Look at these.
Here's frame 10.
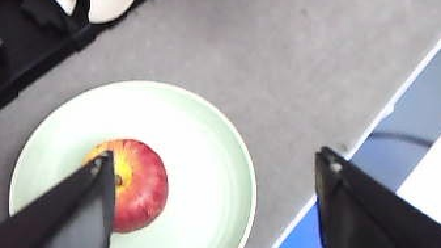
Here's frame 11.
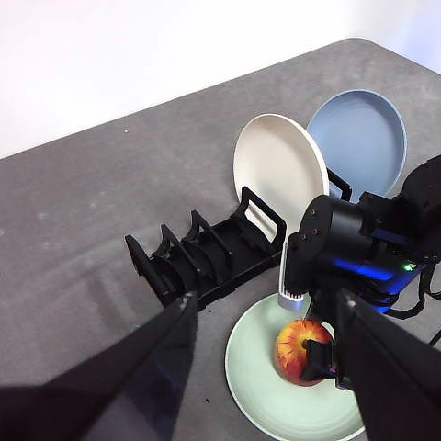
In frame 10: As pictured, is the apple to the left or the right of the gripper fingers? Left.
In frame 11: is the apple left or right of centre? Right.
